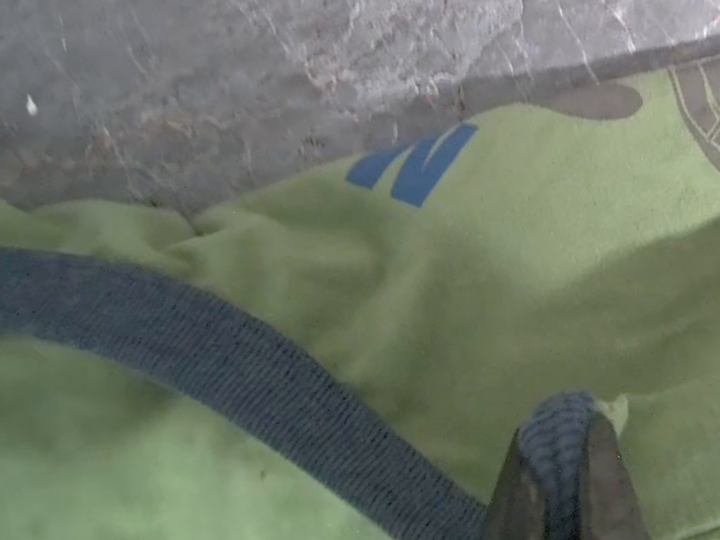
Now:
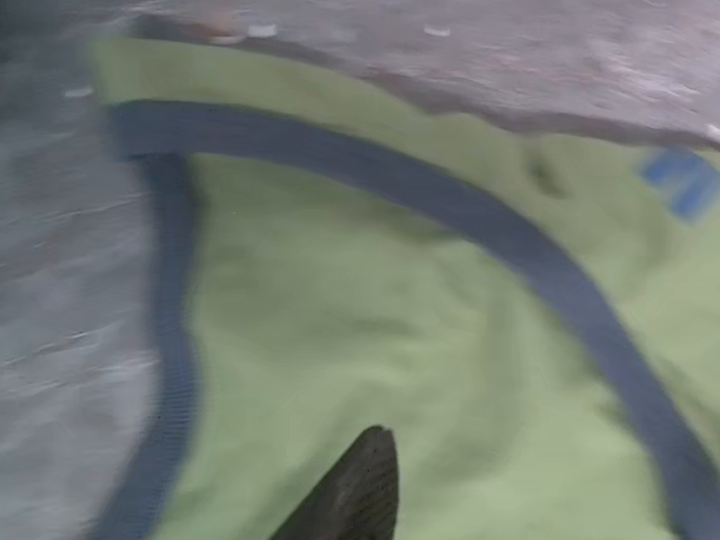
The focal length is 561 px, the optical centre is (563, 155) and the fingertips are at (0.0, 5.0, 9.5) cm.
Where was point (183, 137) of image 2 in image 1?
out of view
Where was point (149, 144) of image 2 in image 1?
out of view
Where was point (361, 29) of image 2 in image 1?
out of view
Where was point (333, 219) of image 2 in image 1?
out of view
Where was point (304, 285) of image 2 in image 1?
out of view
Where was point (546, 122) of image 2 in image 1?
[226, 193]
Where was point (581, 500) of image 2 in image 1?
out of view
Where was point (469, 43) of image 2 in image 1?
[83, 110]
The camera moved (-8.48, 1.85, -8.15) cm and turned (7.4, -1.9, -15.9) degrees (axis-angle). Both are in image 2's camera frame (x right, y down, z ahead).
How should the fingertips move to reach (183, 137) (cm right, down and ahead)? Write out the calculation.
Same point in image 1: out of view, so can't triangulate
Depth by eye: about 22.6 cm
Right of the camera = (x - centre x) * depth / focal length = (183 - 563) * 22.6 / 561 = -15.3 cm
Down from the camera = (y - centre y) * depth / focal length = (137 - 155) * 22.6 / 561 = -0.7 cm
Offset = (right, down, depth) - fingertips = (-15.3, -0.7, 22.6) - (0.0, 5.0, 9.5) = (-15.3, -5.7, 13.1) cm
If I closed now, would that point be between the fingertips? no
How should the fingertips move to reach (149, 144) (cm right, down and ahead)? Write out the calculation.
Same point in image 1: out of view, so can't triangulate
Depth by eye: about 22.4 cm
Right of the camera = (x - centre x) * depth / focal length = (149 - 563) * 22.4 / 561 = -16.5 cm
Down from the camera = (y - centre y) * depth / focal length = (144 - 155) * 22.4 / 561 = -0.4 cm
Offset = (right, down, depth) - fingertips = (-16.5, -0.4, 22.4) - (0.0, 5.0, 9.5) = (-16.5, -5.4, 12.9) cm
If I closed now, would that point be between the fingertips? no
